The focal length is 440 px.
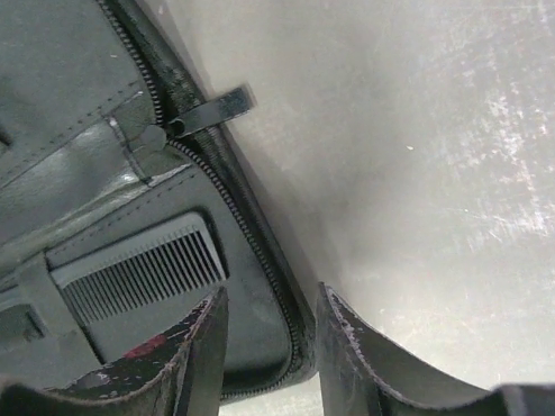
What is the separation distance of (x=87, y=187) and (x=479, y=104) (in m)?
0.144

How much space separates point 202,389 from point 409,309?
9.5cm

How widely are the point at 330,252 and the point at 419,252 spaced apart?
0.105 feet

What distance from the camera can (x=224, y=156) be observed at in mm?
157

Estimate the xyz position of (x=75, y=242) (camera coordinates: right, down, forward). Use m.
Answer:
(-0.085, 0.015, 0.185)

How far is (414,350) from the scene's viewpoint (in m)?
0.167

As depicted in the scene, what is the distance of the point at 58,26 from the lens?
154 millimetres

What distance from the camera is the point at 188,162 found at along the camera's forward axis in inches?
6.15

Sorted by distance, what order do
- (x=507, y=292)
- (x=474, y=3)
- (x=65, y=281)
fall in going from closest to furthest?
(x=474, y=3) → (x=507, y=292) → (x=65, y=281)

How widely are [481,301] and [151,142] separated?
13.0 cm

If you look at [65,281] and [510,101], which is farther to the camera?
[65,281]

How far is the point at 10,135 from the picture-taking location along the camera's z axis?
6.75 inches

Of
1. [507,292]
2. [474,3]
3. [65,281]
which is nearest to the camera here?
[474,3]

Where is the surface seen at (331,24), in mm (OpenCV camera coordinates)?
(17, -57, 141)

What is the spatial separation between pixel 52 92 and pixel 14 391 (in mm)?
154

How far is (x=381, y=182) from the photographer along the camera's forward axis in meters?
0.152

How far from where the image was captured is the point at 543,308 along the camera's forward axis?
0.149m

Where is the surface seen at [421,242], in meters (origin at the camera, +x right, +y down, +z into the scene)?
(0.051, 0.012, 0.154)

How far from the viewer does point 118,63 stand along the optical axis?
0.500 feet

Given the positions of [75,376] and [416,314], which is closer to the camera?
[416,314]

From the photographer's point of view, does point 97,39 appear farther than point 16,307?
No

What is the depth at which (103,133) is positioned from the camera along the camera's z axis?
0.538 feet

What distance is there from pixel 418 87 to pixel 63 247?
15.4cm
